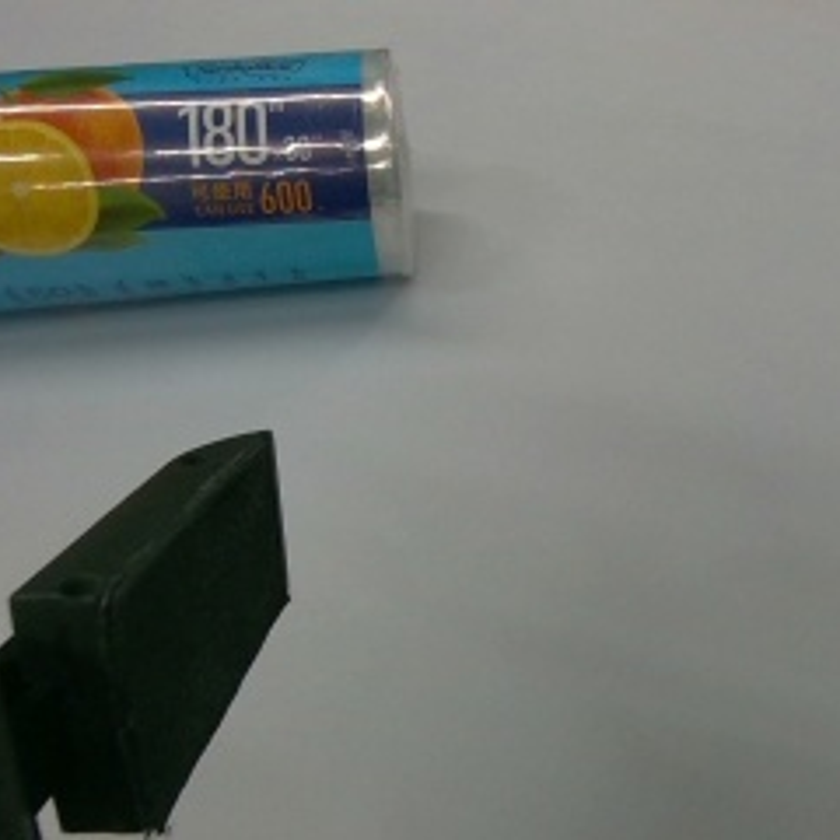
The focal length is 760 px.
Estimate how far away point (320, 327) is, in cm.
20.7
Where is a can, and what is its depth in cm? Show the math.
Location: (71, 183)
Opposite edges: (87, 66), (101, 304)
Size in the image = √((101 - 87)² + (304 - 66)²) = 238 px
Real size ≈ 5.7 cm
Depth = focal length × real size / size in the image = 760 × 5.7 / 238 = 18.2 cm
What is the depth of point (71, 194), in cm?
17.7
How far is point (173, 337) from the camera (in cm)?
20.4
